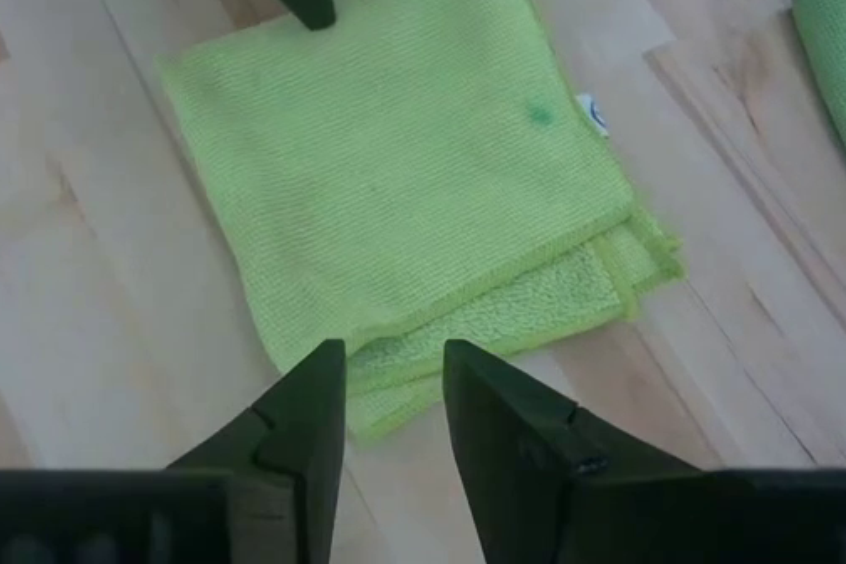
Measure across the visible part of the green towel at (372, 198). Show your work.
Actual size ≈ 14.5 cm
Opposite edges: (239, 263), (573, 101)
Apparent size = sqrt((573 - 239)^2 + (263 - 101)^2) = 371 px
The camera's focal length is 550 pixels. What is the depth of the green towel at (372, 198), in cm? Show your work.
Distance from the camera = focal length * actual size / apparent size = 550 * 14.5 / 371 = 21.5 cm
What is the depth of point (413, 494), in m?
0.189
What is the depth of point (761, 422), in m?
0.204
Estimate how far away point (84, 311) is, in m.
0.196
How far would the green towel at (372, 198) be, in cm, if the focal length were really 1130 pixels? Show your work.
Distance from the camera = focal length * actual size / apparent size = 1130 * 14.5 / 371 = 44.2 cm
